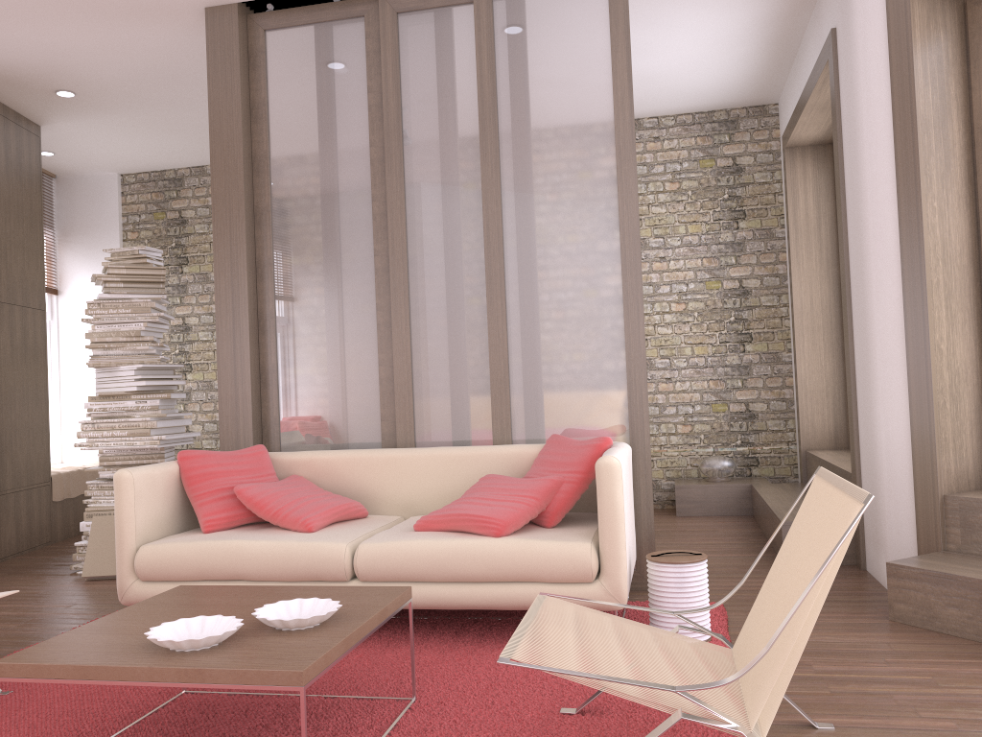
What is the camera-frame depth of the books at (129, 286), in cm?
564.5
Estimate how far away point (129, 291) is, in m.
5.626
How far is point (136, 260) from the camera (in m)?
5.625
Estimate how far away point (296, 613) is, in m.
2.381
